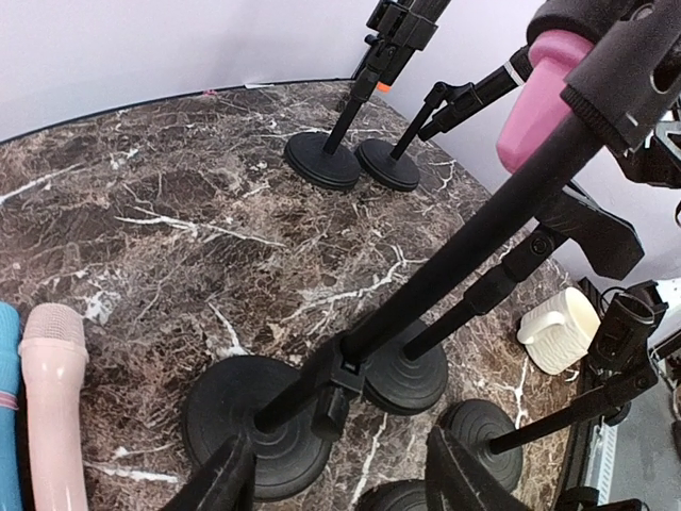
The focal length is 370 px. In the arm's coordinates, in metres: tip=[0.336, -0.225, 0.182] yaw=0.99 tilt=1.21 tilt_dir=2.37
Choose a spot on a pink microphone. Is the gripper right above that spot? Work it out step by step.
Pink microphone: at (53, 351)
Where the gripper would land: (228, 491)
Offset right in the image ≈ -0.127 m
Offset up in the image ≈ 0.050 m
Image right, in the arm's axes = (cos(yaw), sin(yaw)) = (cos(0.99), sin(0.99)) = (0.549, 0.836)
Image up, in the arm's axes = (-sin(yaw), cos(yaw)) = (-0.836, 0.549)
Move = offset right · image right + offset up · image up = -0.127 · (0.549, 0.836) + 0.050 · (-0.836, 0.549) = (-0.112, -0.079) m
New position = tip + move = (0.336, -0.225) + (-0.112, -0.079) = (0.224, -0.304) m
Distance to move = √((-0.112)² + (-0.079)²) = 0.137 m
Lined up (within 0.02 m)? 0.137 ≥ 0.02, so no
